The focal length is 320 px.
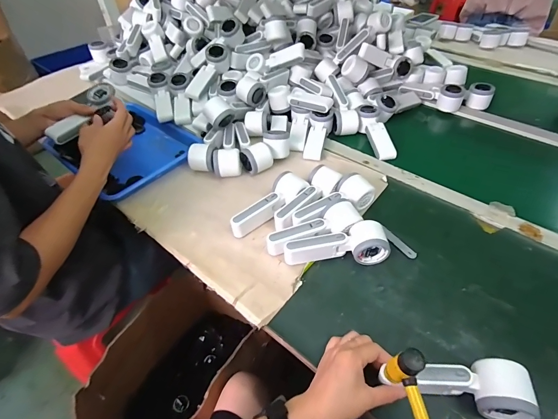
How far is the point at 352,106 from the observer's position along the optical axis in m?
0.80

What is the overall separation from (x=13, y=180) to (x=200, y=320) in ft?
2.54

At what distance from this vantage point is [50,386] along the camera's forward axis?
1060mm

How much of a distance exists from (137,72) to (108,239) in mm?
532

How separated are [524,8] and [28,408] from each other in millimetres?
2444

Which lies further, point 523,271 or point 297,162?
point 297,162

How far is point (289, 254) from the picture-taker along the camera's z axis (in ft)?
1.64

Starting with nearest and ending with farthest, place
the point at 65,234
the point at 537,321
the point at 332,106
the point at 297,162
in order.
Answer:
the point at 537,321 → the point at 65,234 → the point at 297,162 → the point at 332,106

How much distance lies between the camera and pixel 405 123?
3.061ft

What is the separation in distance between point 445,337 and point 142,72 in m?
1.01

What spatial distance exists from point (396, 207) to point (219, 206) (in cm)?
35.0

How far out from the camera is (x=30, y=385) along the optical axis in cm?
106.0

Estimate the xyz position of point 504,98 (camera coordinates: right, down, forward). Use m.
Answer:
(0.967, -0.475, 1.354)

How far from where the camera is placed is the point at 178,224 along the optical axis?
0.62 meters

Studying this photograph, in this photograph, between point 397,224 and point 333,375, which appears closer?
point 333,375

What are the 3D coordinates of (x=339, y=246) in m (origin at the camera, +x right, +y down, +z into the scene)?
(0.098, 0.060, 0.515)

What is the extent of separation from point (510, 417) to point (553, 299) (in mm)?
197

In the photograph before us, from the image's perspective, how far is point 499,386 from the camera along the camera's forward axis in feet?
1.20

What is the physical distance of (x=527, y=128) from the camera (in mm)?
784

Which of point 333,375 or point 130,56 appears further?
point 130,56

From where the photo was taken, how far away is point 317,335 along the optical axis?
45.0 cm

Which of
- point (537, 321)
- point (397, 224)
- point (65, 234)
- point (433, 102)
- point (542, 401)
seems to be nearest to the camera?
point (542, 401)

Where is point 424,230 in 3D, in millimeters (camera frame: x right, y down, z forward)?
(261, 38, 566)
